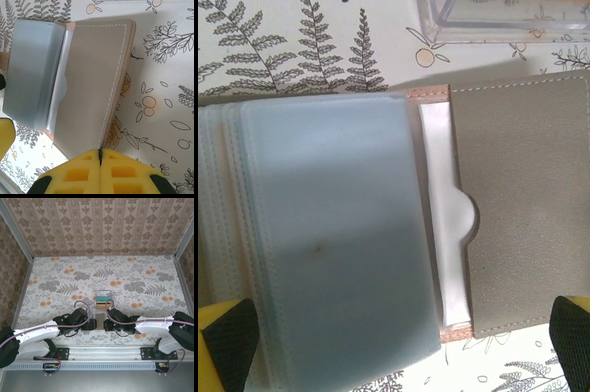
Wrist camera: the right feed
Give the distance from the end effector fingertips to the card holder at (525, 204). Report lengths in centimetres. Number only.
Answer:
6.8
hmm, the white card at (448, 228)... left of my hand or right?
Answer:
right
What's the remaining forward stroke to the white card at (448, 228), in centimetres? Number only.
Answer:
3.9
